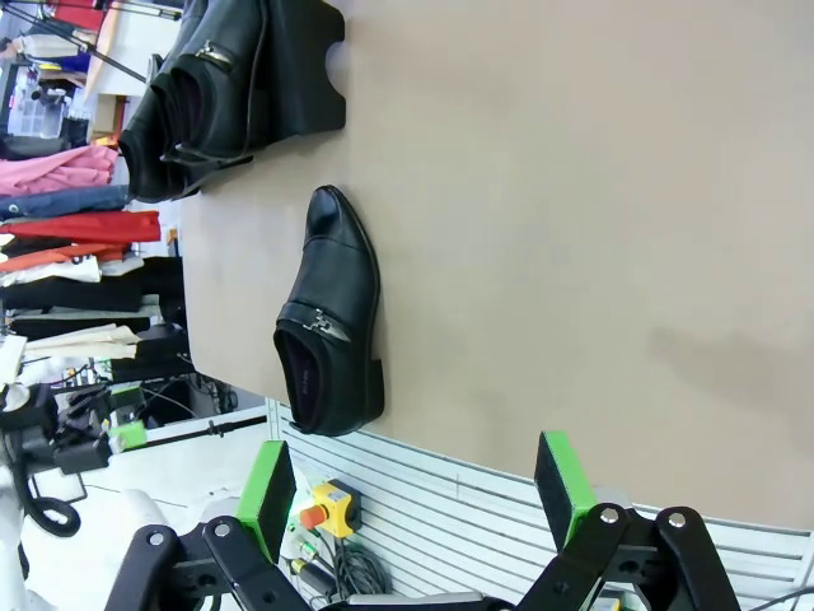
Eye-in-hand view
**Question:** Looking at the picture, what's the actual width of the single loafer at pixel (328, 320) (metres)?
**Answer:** 0.104

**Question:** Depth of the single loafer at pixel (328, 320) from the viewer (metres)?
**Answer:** 0.461

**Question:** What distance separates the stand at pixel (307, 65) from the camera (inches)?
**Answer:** 18.3

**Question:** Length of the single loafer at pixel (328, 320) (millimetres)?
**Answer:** 274

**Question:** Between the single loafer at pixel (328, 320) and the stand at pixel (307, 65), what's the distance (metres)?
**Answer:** 0.288

